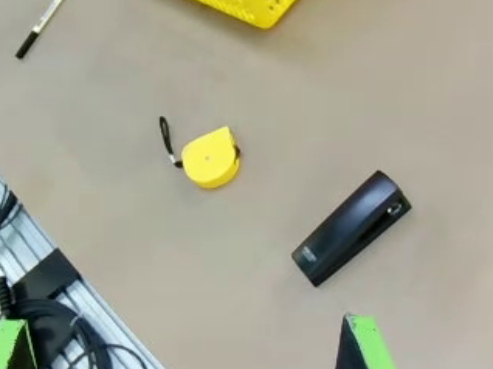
<question>If the robot exchanged the positions of the stapler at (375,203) and the tape measure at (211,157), would the stapler appear on the left or right of the tape measure?
(A) right (B) left</question>
<answer>(B)</answer>
<question>In a horizontally flipped copy of this photo, which side of the stapler would the tape measure be on: left or right?
(A) left (B) right</question>
<answer>(B)</answer>
